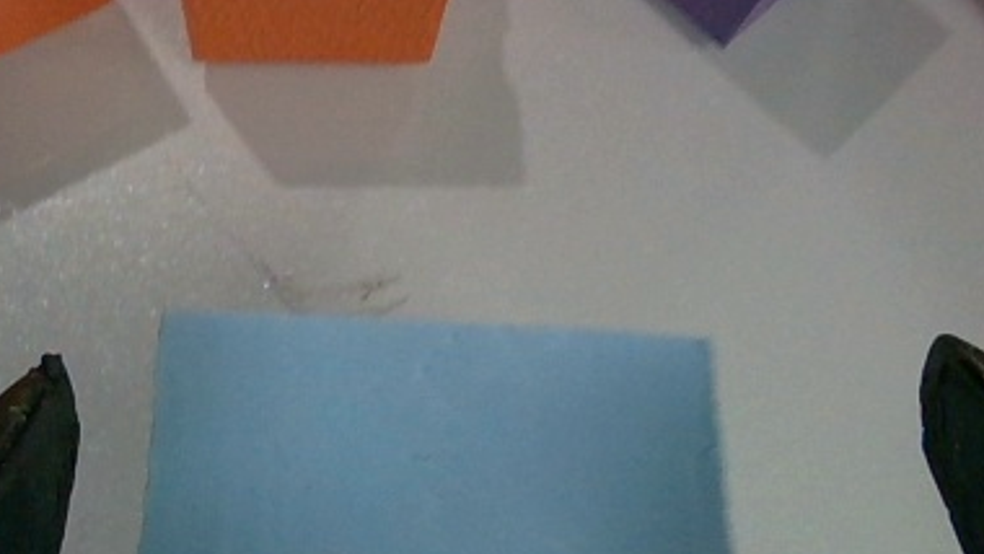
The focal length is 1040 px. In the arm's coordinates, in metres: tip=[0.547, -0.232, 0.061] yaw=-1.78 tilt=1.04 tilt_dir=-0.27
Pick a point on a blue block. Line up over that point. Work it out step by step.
Blue block: pixel (420, 529)
Where the gripper would land: (454, 370)
Error right in the picture ≈ -0.004 m
Error up in the picture ≈ -0.016 m
Picture right, in the arm's axes = (cos(yaw), sin(yaw)) = (cos(-1.78), sin(-1.78)) = (-0.208, -0.978)
Picture up, in the arm's axes = (-sin(yaw), cos(yaw)) = (0.978, -0.208)
Move = error right × picture right + error up × picture up = -0.004 × (-0.208, -0.978) + (-0.016) × (0.978, -0.208) = (-0.015, 0.007) m
New position = tip + move = (0.547, -0.232) + (-0.015, 0.007) = (0.532, -0.225) m
Length of the move = √((-0.015)² + 0.007²) = 0.017 m
Lined up already (within 0.02 m)? 0.017 < 0.02, so yes
